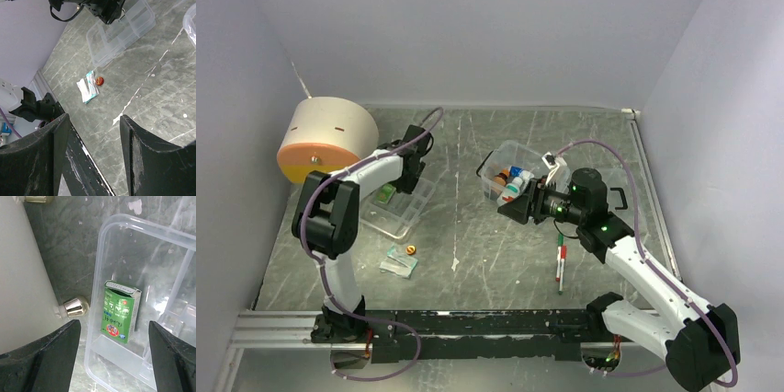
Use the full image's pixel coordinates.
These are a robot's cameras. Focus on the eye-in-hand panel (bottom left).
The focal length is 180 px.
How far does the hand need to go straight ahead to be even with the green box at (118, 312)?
0.023 m
